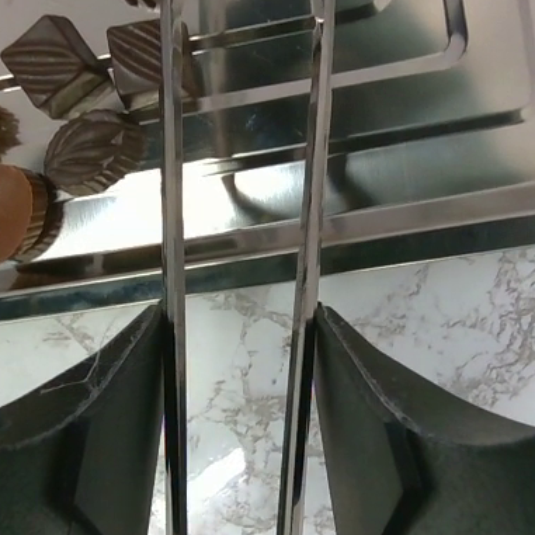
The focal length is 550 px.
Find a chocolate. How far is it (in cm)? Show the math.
Position in the image: (54, 66)
Opposite edges: (24, 92), (88, 46)
Size in pixels = sqrt((88 - 24)**2 + (92 - 46)**2) = 79 px
Actual size ~ 2.7 cm
Distance from the camera = focal length * actual size / size in pixels = 550 * 2.7 / 79 = 18.8 cm
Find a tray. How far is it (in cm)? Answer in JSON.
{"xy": [516, 98], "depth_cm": 18.4}
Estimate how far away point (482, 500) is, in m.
0.05
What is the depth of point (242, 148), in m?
0.19
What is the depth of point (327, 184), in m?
0.19
